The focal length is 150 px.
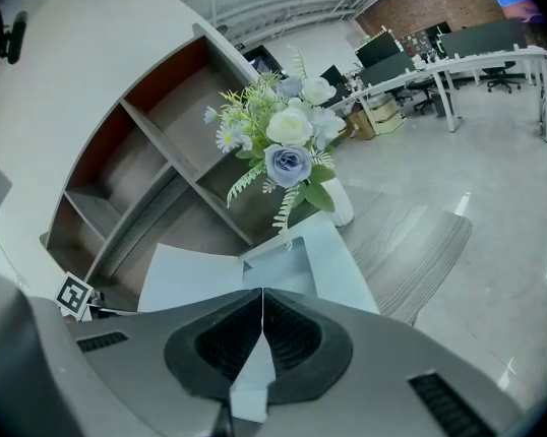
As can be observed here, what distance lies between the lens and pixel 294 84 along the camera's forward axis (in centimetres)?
16.6

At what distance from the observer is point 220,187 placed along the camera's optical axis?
1.513 ft

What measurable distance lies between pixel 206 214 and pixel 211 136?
0.247 meters

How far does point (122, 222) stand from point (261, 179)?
1.384 ft

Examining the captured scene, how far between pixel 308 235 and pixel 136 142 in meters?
0.554

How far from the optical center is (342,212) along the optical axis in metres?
0.315

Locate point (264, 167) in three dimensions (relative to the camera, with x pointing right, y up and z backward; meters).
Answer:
(-0.009, 0.053, -0.155)

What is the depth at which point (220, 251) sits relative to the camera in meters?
0.531

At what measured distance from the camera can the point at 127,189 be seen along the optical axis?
0.377 m

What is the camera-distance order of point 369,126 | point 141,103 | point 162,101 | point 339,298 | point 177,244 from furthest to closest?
1. point 369,126
2. point 177,244
3. point 162,101
4. point 141,103
5. point 339,298

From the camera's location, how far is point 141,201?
31.5 centimetres

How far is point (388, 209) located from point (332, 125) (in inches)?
8.88

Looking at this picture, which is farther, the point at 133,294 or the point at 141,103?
the point at 133,294

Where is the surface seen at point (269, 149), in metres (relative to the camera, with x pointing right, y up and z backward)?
(-0.003, 0.062, -0.133)

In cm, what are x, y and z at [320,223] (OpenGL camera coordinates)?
(9.2, -0.9, -29.3)

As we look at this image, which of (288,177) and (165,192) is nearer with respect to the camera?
(288,177)

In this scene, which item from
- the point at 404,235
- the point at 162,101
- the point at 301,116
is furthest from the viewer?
the point at 162,101

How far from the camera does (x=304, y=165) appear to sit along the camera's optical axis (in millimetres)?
135

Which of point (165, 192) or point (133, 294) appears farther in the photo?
point (133, 294)

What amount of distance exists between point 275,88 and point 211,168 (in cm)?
22.3

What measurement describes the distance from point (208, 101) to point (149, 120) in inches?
7.10

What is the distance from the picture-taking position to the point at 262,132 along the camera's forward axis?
15.9 centimetres

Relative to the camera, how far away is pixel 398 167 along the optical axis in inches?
54.43
